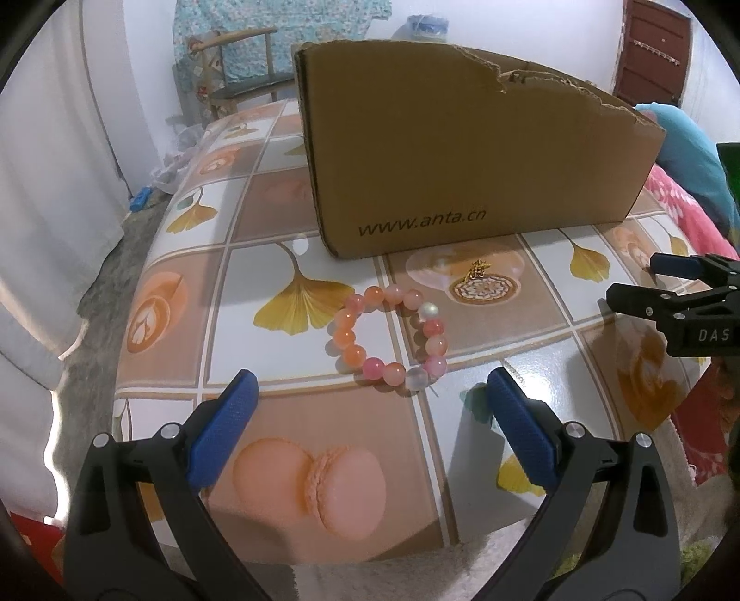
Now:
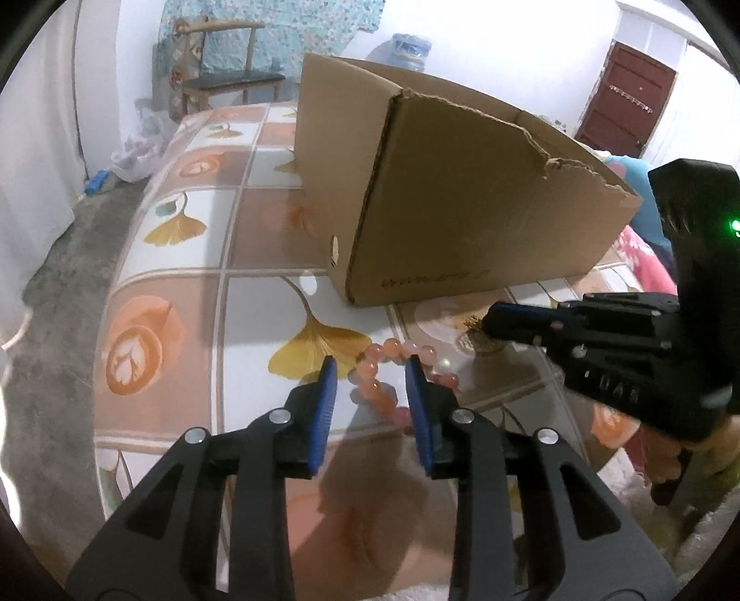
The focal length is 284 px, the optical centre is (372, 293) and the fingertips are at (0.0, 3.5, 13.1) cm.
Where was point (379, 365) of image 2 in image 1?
[361, 315]
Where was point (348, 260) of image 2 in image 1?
[314, 209]
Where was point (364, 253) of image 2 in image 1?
[327, 201]
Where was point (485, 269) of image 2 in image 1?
[479, 210]
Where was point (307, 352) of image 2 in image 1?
[290, 304]
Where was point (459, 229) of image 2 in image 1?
[426, 165]
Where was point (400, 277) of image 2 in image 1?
[377, 223]
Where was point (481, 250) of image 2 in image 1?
[462, 185]
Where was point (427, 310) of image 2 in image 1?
[419, 259]
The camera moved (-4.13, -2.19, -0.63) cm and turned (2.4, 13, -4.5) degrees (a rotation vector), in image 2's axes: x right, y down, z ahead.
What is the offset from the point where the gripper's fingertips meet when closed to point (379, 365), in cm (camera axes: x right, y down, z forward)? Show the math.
Same point in image 1: (361, 315)
Lens distortion: small
Without the rotation = (361, 315) rotated by (-2.4, -13, 4.5) degrees = (292, 324)
Parallax in x = 292 - 379 = -87 px
Pixels from centre = 292 - 372 = -80 px
Depth = (focal length · move right - pixels from centre · move ahead) / parallax = (284 · (-4.13) - (-80) · (-0.63)) / (-87) = (-1172.92 - 50.4) / (-87) = -1223.32 / (-87) = 14.1 cm
Right of the camera = (x - centre x) · depth / focal length = (379 - 372) · 14.1 / 284 = 0.3 cm
Down from the camera = (y - centre y) · depth / focal length = (365 - 293) · 14.1 / 284 = 3.6 cm
Offset = (right, down, depth) - fingertips = (0.3, 3.6, 14.1) - (0.0, 3.5, 13.1) = (0.3, 0.1, 1.0) cm
Between the fingers? maybe
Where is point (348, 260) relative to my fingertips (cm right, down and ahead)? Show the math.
Same point in image 1: (314, 209)
Lens distortion: small
Without the rotation = (314, 209) rotated by (-2.4, -13, 4.5) degrees = (251, 209)
Parallax in x = 251 - 348 = -97 px
Pixels from centre = 251 - 372 = -121 px
Depth = (focal length · move right - pixels from centre · move ahead) / parallax = (284 · (-4.13) - (-121) · (-0.63)) / (-97) = (-1172.92 - 76.23) / (-97) = -1249.15 / (-97) = 12.9 cm
Right of the camera = (x - centre x) · depth / focal length = (348 - 372) · 12.9 / 284 = -1.1 cm
Down from the camera = (y - centre y) · depth / focal length = (260 - 293) · 12.9 / 284 = -1.5 cm
Offset = (right, down, depth) - fingertips = (-1.1, -1.5, 12.9) - (0.0, 3.5, 13.1) = (-1.1, -5.0, -0.2) cm
Between the fingers? no
